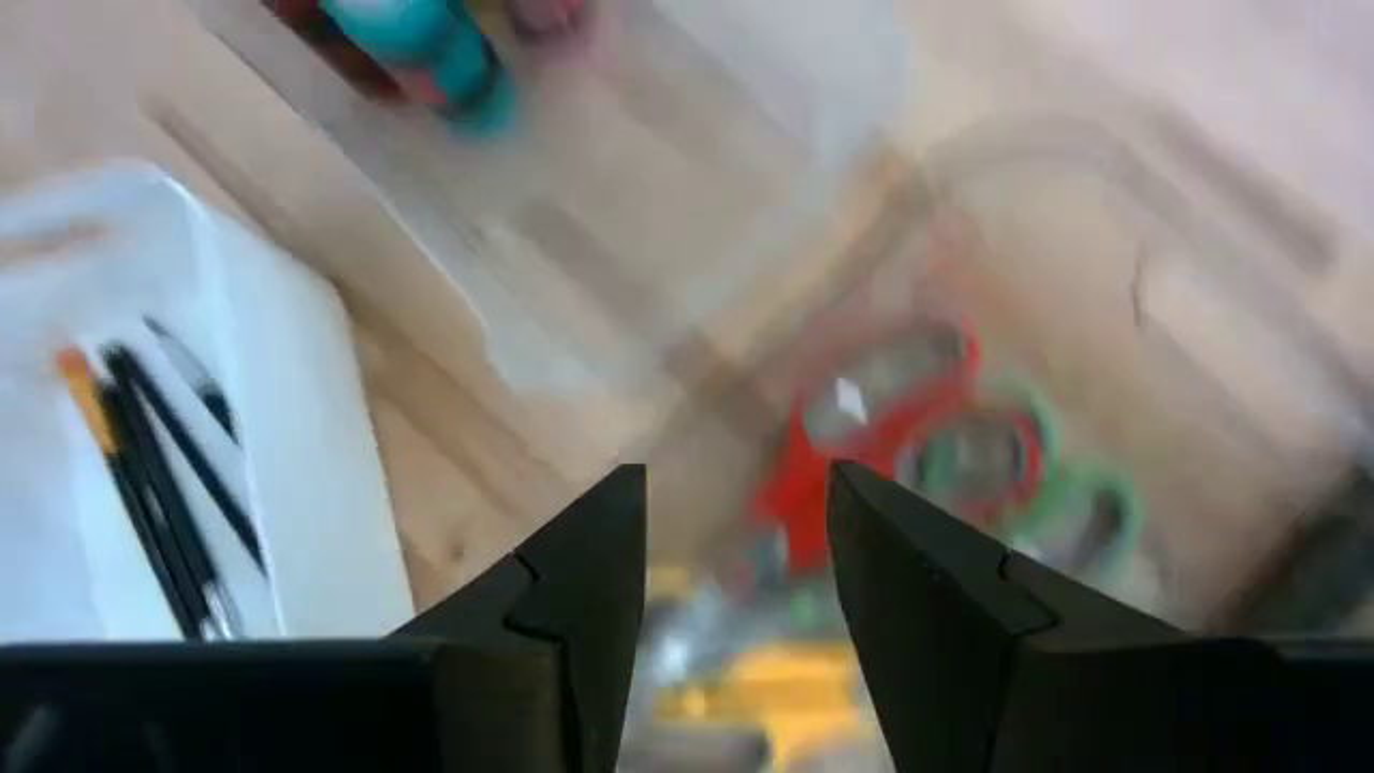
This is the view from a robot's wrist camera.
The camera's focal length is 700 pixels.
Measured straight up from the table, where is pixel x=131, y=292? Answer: 0.6 inches
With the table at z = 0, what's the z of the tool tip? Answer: 6.0 inches
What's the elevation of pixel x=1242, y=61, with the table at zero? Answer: 0.0 inches
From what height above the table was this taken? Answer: 10.4 inches
